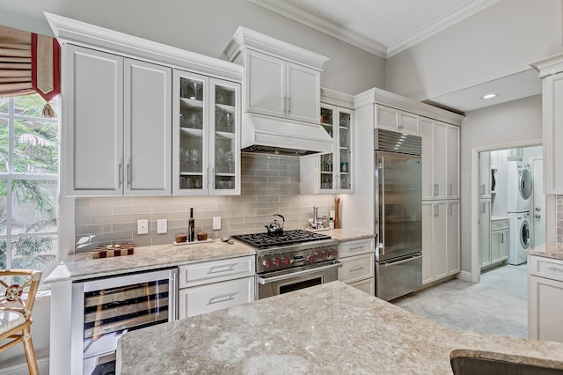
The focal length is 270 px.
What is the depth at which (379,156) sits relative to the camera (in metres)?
3.19

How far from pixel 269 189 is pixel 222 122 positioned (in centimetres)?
95

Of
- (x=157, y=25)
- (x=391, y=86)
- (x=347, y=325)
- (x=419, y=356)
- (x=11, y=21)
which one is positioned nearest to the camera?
(x=419, y=356)

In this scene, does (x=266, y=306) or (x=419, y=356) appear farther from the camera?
(x=266, y=306)

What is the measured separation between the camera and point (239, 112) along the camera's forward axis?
2.57 m

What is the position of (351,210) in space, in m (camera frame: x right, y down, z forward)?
(0.89, 0.30, 3.47)

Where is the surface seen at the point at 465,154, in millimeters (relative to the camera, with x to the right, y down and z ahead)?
(2895, -518, 4266)

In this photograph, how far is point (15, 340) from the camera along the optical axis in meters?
1.70

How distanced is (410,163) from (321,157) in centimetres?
120

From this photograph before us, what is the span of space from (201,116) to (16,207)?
1.58 m

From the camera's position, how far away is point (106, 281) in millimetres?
1766

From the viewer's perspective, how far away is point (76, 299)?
5.55 ft

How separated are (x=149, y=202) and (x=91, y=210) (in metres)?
0.44

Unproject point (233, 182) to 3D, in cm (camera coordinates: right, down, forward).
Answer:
(-46, -5, 258)

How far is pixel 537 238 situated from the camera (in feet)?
17.8

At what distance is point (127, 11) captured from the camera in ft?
7.86

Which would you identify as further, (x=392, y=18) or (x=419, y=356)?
(x=392, y=18)

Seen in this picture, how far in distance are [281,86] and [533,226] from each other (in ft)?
19.8

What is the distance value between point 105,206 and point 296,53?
90.2 inches

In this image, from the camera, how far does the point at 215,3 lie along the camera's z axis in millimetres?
2832

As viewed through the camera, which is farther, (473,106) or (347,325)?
(473,106)

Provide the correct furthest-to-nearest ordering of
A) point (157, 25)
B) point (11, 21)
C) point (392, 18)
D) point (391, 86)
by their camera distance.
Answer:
1. point (391, 86)
2. point (392, 18)
3. point (157, 25)
4. point (11, 21)

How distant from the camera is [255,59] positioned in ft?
8.44
